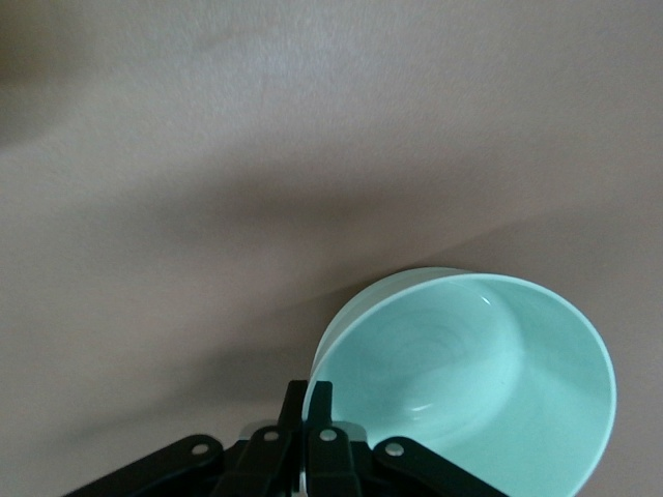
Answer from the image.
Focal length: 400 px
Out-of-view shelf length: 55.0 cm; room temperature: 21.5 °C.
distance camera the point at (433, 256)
about 6.6 inches
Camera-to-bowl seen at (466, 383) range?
about 7.5 inches
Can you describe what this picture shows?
A black gripper is at the rim of a pale mint-green cup or bowl, against a plain beige-grey surface with soft shadows.
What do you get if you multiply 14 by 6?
14 multiplied by 6 is 84.
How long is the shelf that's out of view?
The shelf is 55.0 cm long.
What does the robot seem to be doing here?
Gripping a cup or bowl by its rim
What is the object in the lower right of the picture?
It's a smooth, pale mint-green cup or bowl with a round opening.
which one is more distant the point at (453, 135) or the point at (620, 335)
the point at (620, 335)
